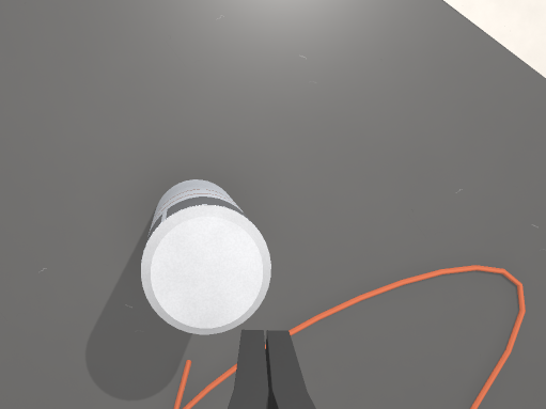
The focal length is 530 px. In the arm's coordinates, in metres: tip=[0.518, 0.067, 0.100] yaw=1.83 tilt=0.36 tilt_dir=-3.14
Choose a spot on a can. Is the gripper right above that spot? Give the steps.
Can: pixel (204, 261)
Spot straight below the gripper: (232, 277)
Gap right in the image ≈ -0.011 m
Gap up in the image ≈ 0.006 m
Image right, in the arm's axes = (cos(yaw), sin(yaw)) = (cos(1.83), sin(1.83)) = (-0.256, 0.967)
Image up, in the arm's axes = (-sin(yaw), cos(yaw)) = (-0.967, -0.256)
Move = gap right * image right + gap up * image up = -0.011 * (-0.256, 0.967) + 0.006 * (-0.967, -0.256) = (-0.003, -0.012) m
Target = tip + move = (0.518, 0.067) + (-0.003, -0.012) = (0.515, 0.055) m
Length of the move = sqrt((-0.003)^2 + (-0.012)^2) = 0.012 m
Lined up (within 0.02 m)? 0.012 < 0.02, so yes
